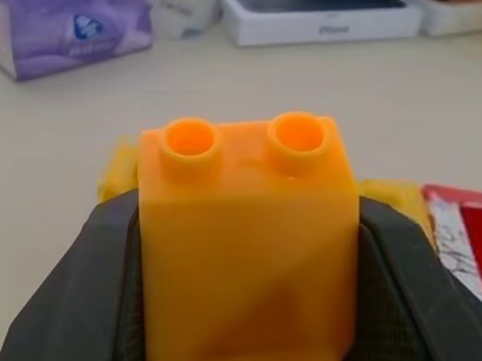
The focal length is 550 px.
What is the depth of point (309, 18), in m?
0.46
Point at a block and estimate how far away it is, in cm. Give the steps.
Pixel: (243, 239)
Opposite edges: (143, 259), (356, 249)
Apparent size = √((356 − 143)² + (259 − 249)²) = 213 px
Actual size ≈ 3.1 cm
Depth = focal length × actual size ÷ apparent size = 550 × 3.1 ÷ 213 = 8.0 cm
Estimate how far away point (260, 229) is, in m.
0.08
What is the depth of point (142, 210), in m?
0.08
